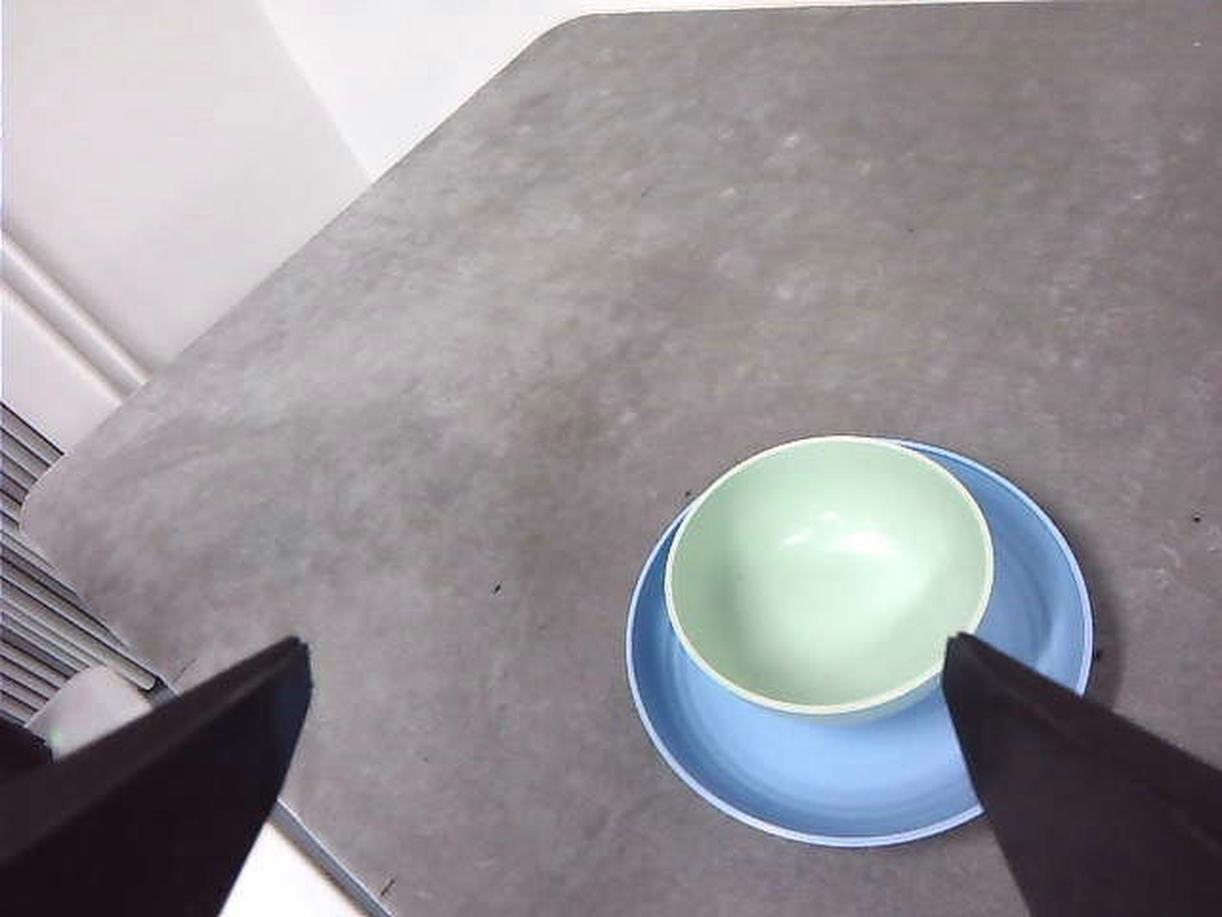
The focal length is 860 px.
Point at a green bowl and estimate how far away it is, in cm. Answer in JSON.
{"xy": [829, 562], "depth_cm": 42.5}
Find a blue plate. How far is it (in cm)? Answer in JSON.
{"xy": [884, 782], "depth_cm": 35.5}
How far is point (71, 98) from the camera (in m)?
1.166
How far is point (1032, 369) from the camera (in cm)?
46.3
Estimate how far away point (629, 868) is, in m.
0.370
